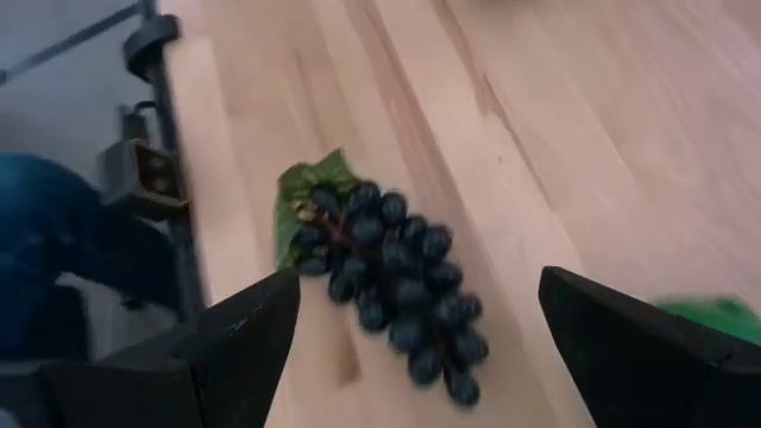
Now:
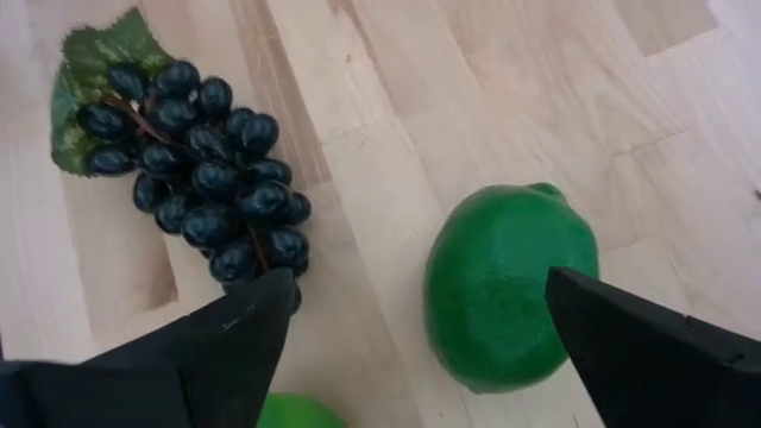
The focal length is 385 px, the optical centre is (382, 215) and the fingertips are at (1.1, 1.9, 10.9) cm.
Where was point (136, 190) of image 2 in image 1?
[331, 286]
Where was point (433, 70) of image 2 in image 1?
[586, 166]
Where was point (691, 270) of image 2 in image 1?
out of view
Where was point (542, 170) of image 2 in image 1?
[712, 263]
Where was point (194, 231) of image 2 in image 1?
[398, 338]
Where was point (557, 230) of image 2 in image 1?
out of view
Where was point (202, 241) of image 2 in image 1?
[407, 348]
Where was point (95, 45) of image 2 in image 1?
[301, 172]
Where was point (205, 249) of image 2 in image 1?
[404, 351]
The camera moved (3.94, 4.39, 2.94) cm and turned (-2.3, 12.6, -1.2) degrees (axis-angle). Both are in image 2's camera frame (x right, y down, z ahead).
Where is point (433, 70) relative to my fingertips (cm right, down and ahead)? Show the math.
In image 1: (586, 166)
Lens distortion: small
Without the rotation = (586, 166) rotated by (2.3, -12.6, 1.2) degrees = (489, 158)
Shift in y = 158 - 70 = 88 px
Pixels from centre = 158 - 215 = -57 px
Depth = (focal length × move down - pixels from centre × move ahead) / shift = (385 × 4.39 - (-57) × 2.94) / 88 = (1690.15 - (-167.58)) / 88 = 1857.73 / 88 = 21.1 cm
Right of the camera = (x - centre x) × depth / focal length = (433 - 382) × 21.1 / 385 = 2.8 cm
Down from the camera = (y - centre y) × depth / focal length = (70 - 215) × 21.1 / 385 = -7.9 cm
From the fingertips = (right, down, depth) - fingertips = (2.8, -7.9, 21.1) - (1.1, 1.9, 10.9) = (1.7, -9.8, 10.2) cm
Between the fingers? no
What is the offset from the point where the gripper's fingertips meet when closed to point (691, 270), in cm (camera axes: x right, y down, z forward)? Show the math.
In image 1: out of view, so can't triangulate
Depth by eye ≈ 18.5 cm
Right of the camera ≈ 15.1 cm
Down from the camera ≈ 2.7 cm
From the fingertips = (right, down, depth) - fingertips = (15.1, 2.7, 18.5) - (1.1, 1.9, 10.9) = (14.0, 0.8, 7.6) cm
Between the fingers? no
